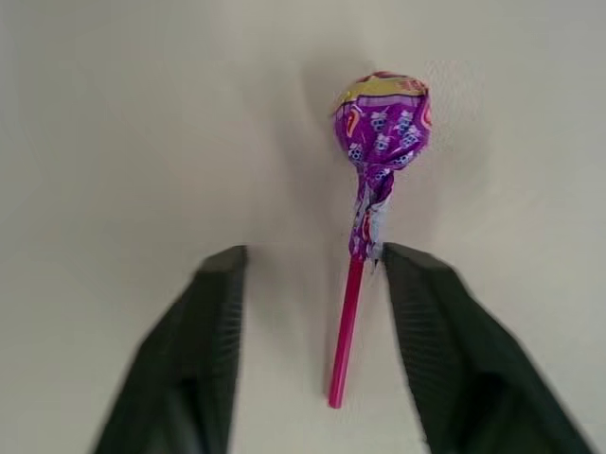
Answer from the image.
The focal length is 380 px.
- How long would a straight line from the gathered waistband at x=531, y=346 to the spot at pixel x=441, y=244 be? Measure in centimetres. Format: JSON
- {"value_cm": null}
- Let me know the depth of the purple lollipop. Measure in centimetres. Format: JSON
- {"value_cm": 8.2}
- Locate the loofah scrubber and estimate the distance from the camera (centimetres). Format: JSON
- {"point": null, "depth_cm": null}
